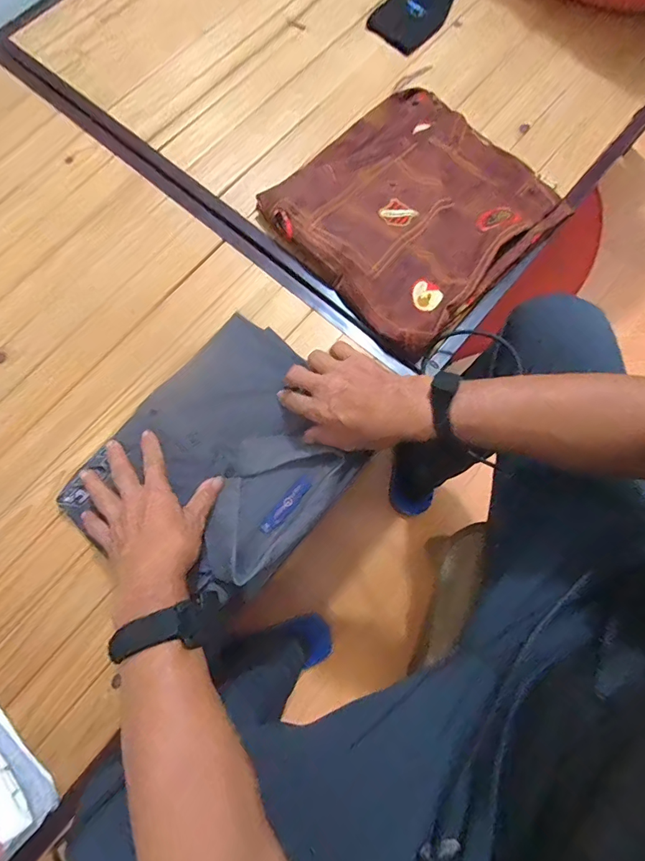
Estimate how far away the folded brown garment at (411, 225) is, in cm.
55.3
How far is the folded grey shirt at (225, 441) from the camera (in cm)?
47.8
